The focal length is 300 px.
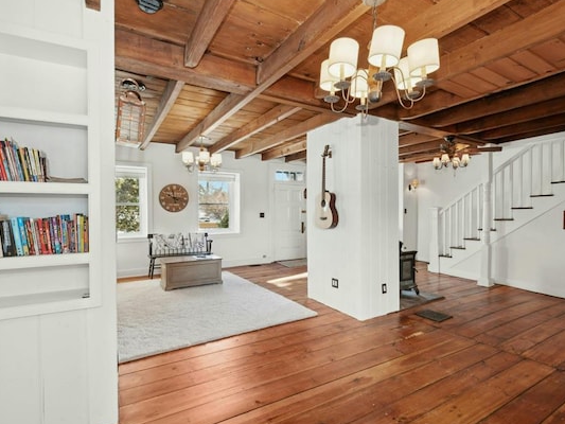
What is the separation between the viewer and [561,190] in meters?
4.34

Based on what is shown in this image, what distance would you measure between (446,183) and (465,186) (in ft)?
1.38

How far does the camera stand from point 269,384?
2144 mm

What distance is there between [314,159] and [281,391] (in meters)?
2.90

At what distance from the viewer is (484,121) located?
13.4 ft

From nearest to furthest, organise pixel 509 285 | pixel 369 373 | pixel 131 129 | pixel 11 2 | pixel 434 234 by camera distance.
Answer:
1. pixel 11 2
2. pixel 369 373
3. pixel 131 129
4. pixel 509 285
5. pixel 434 234

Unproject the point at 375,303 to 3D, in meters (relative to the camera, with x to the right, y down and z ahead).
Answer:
(1.10, 1.08, 3.47)

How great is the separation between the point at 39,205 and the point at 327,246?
2.99m

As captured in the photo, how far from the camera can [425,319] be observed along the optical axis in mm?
3401

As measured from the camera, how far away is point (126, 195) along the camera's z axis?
565 centimetres

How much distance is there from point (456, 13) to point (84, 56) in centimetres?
217

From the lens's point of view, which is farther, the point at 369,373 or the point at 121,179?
the point at 121,179

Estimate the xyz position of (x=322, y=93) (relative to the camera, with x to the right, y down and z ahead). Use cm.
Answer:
(39, -113, 285)

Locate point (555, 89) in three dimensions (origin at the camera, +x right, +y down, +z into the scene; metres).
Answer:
(2.63, -1.18, 2.87)

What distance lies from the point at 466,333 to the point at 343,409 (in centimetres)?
189

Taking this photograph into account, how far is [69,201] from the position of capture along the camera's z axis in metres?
1.83

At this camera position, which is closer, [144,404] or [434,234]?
[144,404]

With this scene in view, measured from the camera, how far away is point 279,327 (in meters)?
3.18

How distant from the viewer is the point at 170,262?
451cm

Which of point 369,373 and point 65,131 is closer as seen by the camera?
point 65,131

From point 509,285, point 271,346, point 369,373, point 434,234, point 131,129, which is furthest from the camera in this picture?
point 434,234

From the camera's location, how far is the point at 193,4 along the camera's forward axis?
186cm

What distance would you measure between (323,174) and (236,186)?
10.7 ft
